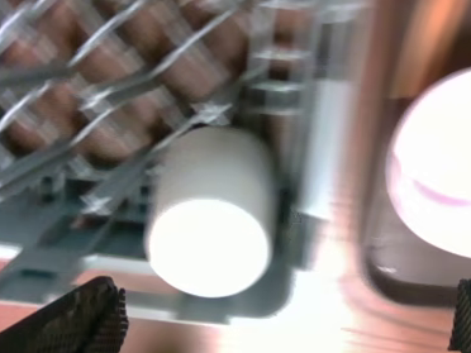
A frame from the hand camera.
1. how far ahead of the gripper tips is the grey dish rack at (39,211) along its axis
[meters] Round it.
0.16m in the pointing direction.
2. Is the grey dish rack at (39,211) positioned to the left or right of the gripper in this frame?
Easy: left.
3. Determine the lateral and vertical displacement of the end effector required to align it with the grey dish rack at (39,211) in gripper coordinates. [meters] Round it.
Shift 0.17m left and 0.08m down.
